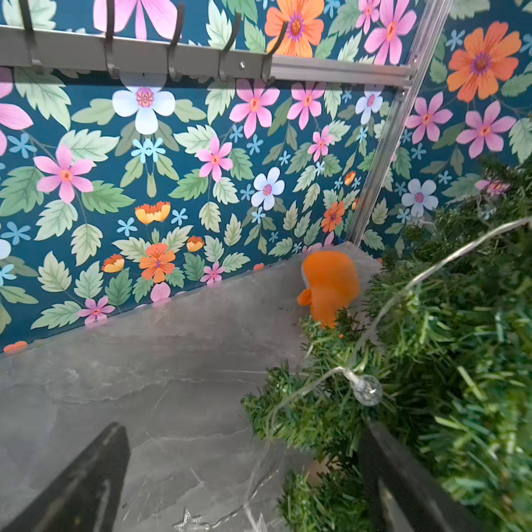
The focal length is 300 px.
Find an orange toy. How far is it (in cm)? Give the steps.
Pixel: (330, 272)
Endpoints: (302, 264), (350, 303)
Size in the image = sqrt((350 - 302)^2 + (303 - 264)^2) = 62 px
True size ≈ 12.3 cm
Distance = focal length * true size / size in the image = 300 * 12.3 / 62 = 59.5 cm
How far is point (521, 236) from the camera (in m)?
0.146
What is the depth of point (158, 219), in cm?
52.4
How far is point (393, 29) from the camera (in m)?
0.582
